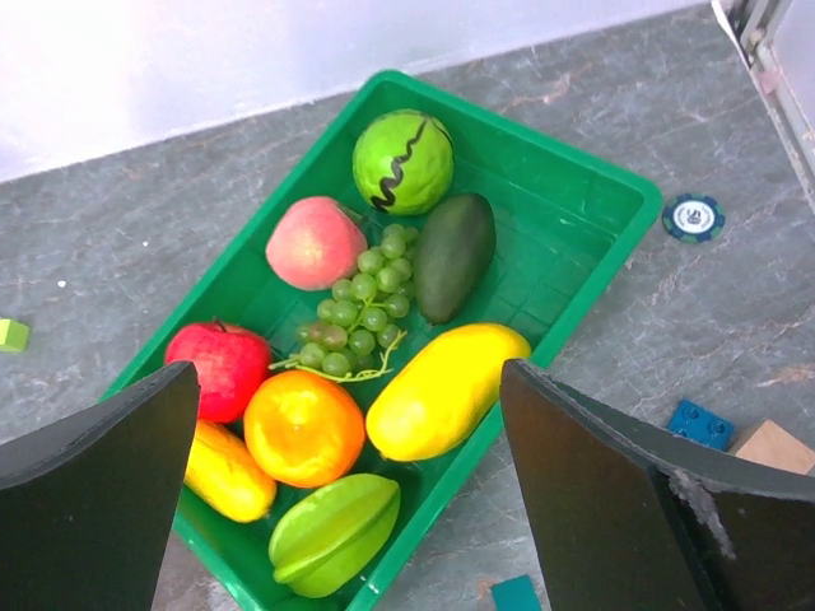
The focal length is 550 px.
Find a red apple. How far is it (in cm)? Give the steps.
Location: (222, 367)
Edge pixels: (173, 338), (255, 393)
Size in pixels = sqrt((255 - 173)**2 + (393 - 338)**2) = 99 px
Physical size ~ 7.1 cm
Depth = focal length * physical size / size in pixels = 550 * 7.1 / 99 = 39.4 cm
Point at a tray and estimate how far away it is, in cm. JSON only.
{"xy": [568, 217], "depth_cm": 42.2}
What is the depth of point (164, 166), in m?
0.566
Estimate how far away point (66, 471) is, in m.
0.081
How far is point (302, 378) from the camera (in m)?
0.376
